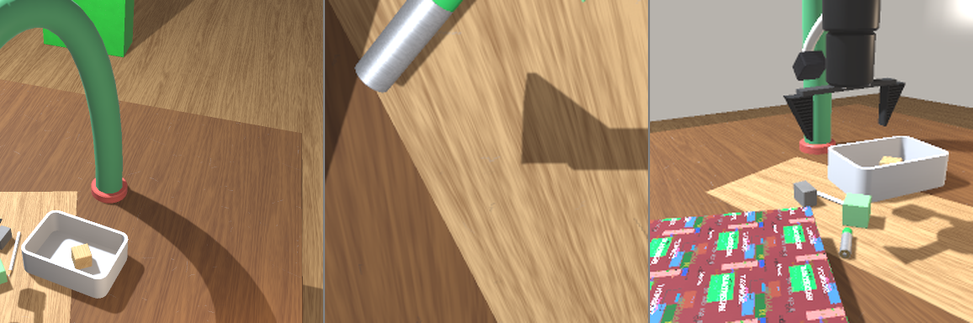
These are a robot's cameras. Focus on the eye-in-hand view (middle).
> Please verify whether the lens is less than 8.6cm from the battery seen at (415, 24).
Nope
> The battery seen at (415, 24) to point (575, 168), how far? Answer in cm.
9.7
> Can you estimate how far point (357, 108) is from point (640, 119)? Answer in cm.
11.1
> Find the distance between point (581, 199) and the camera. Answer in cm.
28.1
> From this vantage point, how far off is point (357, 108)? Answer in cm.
24.6
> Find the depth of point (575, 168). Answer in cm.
27.0
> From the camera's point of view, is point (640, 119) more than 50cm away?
Nope
